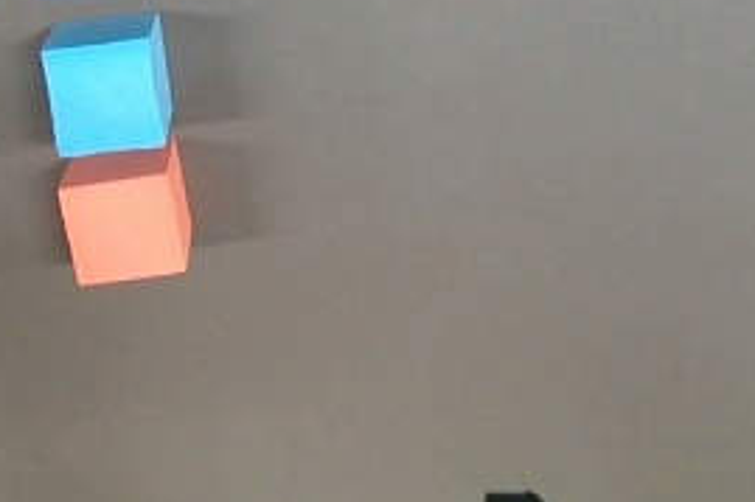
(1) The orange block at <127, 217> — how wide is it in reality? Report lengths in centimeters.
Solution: 6.7 centimeters
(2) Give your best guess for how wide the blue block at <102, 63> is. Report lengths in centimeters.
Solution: 6.3 centimeters
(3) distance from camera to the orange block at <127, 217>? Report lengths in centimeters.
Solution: 60.0 centimeters
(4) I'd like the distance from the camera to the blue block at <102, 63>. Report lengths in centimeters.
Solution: 57.1 centimeters
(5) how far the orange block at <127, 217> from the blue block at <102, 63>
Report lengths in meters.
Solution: 0.089 meters
